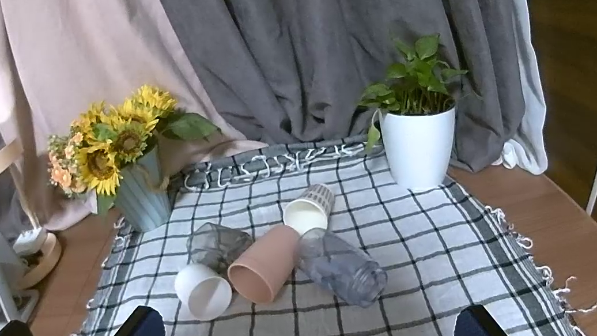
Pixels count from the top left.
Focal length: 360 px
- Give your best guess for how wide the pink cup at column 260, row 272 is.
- 67 millimeters
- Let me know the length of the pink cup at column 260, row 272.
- 119 millimeters
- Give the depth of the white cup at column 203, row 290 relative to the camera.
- 450 millimeters
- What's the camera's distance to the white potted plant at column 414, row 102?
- 586 millimeters
